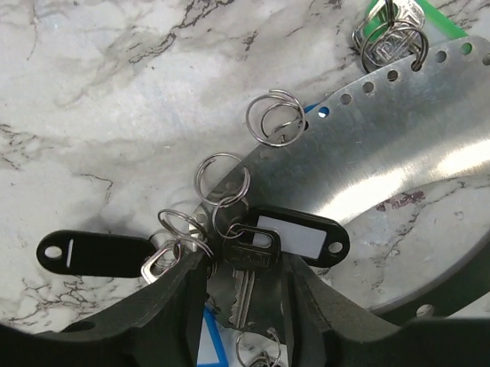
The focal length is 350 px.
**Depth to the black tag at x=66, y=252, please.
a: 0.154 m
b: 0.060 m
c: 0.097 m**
a

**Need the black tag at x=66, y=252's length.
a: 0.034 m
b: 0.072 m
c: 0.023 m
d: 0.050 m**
d

